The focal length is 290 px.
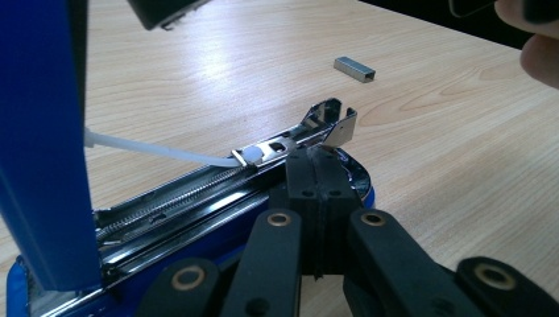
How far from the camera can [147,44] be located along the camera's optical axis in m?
0.28

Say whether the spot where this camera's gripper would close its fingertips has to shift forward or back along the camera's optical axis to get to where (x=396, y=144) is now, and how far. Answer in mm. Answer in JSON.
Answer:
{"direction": "forward", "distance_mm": 57}

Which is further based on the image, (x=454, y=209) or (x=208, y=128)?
(x=208, y=128)

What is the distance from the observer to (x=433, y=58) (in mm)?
281

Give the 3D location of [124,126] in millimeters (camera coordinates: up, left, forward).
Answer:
(20, 95, 174)

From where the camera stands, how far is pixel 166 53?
0.868 feet

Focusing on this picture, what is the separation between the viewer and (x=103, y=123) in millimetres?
175

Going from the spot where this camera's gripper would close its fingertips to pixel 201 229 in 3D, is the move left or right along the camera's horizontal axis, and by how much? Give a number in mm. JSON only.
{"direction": "left", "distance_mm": 32}

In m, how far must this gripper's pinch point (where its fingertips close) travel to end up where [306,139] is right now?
0.02

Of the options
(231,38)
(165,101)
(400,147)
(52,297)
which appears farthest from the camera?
(231,38)

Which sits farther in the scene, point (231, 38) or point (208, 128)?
point (231, 38)

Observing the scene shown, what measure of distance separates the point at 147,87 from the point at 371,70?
0.574 feet

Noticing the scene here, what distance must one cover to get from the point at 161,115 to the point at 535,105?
274 millimetres

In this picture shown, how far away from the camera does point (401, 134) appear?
0.18 metres

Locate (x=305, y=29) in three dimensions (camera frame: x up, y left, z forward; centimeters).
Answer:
(15.2, -3.0, 33.6)

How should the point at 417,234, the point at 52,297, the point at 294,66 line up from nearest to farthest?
the point at 52,297 < the point at 417,234 < the point at 294,66

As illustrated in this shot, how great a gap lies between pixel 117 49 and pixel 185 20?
0.363 ft

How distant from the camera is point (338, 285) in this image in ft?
0.34

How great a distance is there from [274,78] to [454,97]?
5.52 inches

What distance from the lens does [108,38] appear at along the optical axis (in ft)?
0.95

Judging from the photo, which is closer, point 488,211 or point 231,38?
point 488,211

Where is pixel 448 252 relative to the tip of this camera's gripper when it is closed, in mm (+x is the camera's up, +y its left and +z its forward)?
(-31, -59, 1)

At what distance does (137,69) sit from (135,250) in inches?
7.76

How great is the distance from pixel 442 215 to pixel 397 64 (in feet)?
0.59

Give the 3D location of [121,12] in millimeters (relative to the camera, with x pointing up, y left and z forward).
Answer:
(186, 201, 362)

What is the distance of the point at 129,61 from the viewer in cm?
24.7

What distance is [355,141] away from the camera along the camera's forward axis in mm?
170
